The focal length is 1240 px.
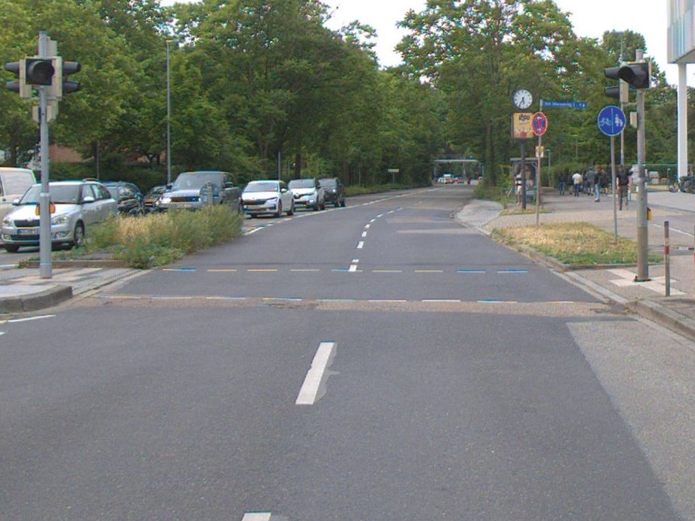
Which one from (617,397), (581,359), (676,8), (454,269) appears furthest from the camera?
(676,8)

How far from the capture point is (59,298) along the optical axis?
51.7ft

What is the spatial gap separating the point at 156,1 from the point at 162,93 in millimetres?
7502

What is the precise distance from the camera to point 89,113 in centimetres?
5972

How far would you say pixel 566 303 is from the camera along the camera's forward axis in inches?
614

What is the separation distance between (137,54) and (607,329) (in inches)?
2571

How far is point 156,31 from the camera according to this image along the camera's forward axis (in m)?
77.5

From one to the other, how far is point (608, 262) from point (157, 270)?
7.69 metres

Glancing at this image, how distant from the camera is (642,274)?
18011 millimetres

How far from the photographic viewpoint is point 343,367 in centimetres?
1055

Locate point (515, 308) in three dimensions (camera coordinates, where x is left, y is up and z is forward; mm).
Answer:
(-2022, -554, 14915)

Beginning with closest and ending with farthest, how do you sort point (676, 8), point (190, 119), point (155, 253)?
1. point (155, 253)
2. point (190, 119)
3. point (676, 8)

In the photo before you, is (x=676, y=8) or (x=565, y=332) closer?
(x=565, y=332)

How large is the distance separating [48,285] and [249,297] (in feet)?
11.5

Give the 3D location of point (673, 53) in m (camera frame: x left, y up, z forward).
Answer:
(-20.39, 12.34, 75.34)

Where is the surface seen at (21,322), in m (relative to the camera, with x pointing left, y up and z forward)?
(3.53, -0.63, 14.13)

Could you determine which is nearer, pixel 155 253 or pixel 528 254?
pixel 155 253

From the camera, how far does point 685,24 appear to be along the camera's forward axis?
70523 mm

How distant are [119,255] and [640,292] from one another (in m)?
9.43

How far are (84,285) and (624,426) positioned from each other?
12121mm

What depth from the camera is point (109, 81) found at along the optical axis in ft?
199

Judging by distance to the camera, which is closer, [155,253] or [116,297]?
[116,297]

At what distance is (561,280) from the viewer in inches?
756
